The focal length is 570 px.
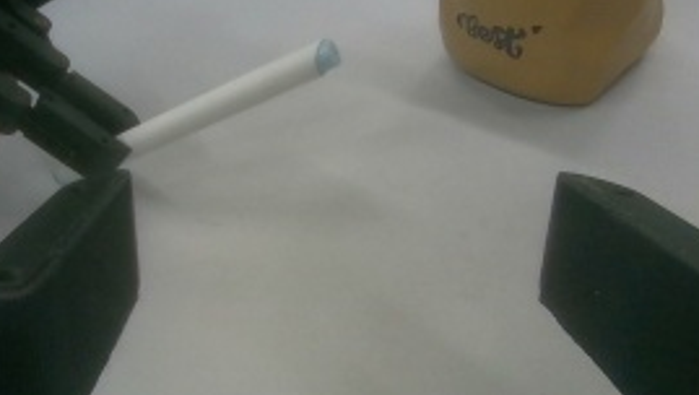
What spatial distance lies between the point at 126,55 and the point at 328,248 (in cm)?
22.2

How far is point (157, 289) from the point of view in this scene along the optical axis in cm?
21.9

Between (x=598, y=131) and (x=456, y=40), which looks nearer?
(x=598, y=131)

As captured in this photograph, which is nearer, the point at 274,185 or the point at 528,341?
the point at 528,341

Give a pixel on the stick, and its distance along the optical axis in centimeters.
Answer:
(232, 94), 20.8 centimeters

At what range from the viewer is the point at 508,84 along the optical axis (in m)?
0.240

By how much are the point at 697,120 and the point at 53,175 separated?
28.9cm

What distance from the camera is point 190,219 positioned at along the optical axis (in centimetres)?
24.1

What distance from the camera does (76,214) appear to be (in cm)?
7.7

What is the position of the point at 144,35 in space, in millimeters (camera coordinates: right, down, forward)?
(-139, -110, 365)

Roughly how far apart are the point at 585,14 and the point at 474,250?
0.091 meters

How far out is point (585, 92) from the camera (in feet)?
0.744

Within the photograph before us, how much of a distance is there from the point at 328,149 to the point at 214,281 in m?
0.078

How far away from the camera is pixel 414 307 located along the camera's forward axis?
0.192 meters

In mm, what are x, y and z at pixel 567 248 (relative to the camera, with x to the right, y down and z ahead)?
(35, 8, 96)

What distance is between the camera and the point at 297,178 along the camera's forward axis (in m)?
0.243

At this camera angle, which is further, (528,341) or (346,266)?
(346,266)

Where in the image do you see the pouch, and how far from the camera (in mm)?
(557, 9), 202 mm

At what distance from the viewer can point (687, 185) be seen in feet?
0.660
